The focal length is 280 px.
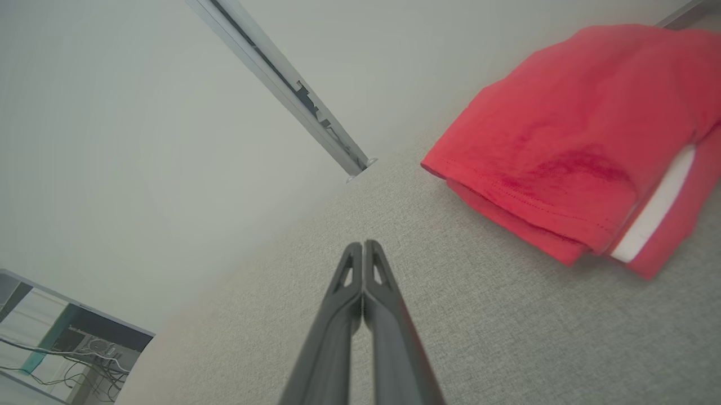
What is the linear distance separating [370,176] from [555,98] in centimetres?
27.0

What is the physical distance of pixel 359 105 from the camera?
69.1 cm

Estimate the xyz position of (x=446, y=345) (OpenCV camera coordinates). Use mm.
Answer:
(62, 88, 197)

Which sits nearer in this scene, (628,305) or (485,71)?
(628,305)

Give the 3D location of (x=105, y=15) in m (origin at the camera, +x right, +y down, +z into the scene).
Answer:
(-0.520, -0.422, 0.534)

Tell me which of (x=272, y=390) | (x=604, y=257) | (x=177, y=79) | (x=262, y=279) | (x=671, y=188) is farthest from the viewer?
(x=177, y=79)

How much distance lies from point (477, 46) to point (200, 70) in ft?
2.077

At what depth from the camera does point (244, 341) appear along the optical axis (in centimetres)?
34.9

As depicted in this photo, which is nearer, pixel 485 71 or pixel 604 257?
pixel 604 257

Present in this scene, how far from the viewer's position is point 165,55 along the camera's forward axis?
0.588 metres

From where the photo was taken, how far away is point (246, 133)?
27.46 inches

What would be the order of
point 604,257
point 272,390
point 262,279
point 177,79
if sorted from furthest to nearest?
1. point 177,79
2. point 262,279
3. point 272,390
4. point 604,257

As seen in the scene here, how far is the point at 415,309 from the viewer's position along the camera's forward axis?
228 millimetres

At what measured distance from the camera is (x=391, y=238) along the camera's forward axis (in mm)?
298

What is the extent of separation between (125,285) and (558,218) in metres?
1.181

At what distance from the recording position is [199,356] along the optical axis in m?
0.407

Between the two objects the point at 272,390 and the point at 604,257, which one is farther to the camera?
the point at 272,390

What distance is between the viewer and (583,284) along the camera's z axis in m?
0.170

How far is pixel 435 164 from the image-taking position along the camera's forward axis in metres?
0.255

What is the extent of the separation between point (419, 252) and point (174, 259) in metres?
0.897

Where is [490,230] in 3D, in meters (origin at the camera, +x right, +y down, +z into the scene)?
(0.108, 0.007, 0.231)

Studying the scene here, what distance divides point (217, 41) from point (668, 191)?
0.747 meters

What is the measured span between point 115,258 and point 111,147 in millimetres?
372
